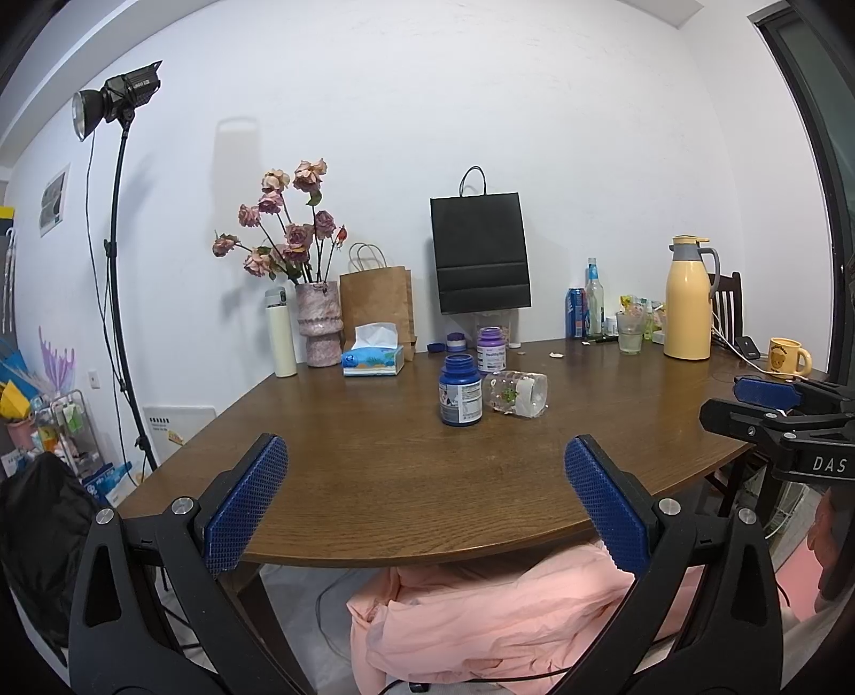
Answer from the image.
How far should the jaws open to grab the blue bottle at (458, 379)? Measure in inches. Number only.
2.4
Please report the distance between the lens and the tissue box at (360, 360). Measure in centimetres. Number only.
76.3
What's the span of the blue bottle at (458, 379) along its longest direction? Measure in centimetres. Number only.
10.6
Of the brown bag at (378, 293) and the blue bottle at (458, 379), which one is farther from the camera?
brown bag
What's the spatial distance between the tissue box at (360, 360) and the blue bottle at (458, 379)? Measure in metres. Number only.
0.359
